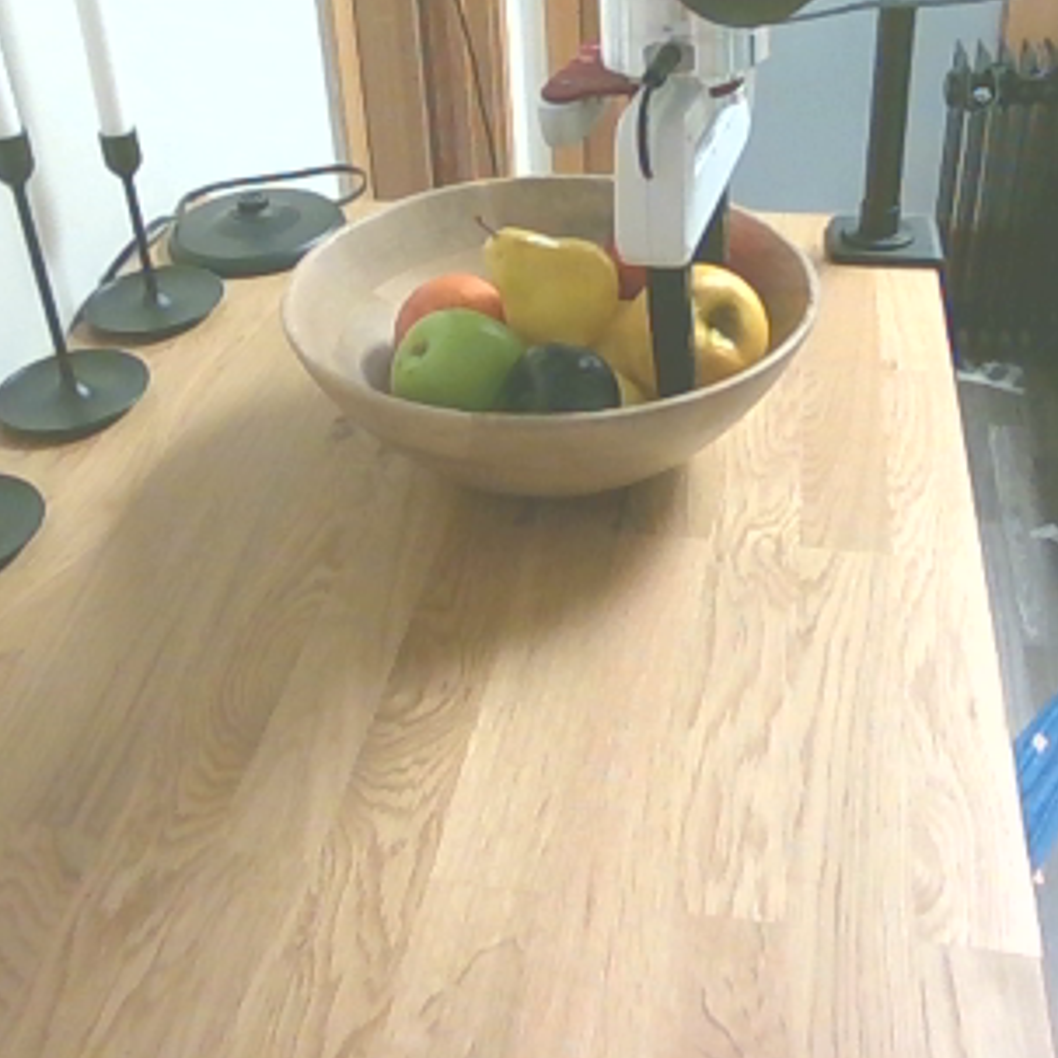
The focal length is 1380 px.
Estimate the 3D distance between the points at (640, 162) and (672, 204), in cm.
2.6
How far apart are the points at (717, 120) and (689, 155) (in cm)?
8.8
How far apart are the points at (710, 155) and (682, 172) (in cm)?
6.5
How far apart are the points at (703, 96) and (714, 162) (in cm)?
4.7
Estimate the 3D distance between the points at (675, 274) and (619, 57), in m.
0.113
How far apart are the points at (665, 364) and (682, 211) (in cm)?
12.1
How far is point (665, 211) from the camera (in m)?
0.650
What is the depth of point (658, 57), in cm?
66.0
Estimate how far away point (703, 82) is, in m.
0.683
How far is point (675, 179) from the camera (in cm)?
64.3
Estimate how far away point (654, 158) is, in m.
0.643
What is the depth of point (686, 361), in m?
0.738
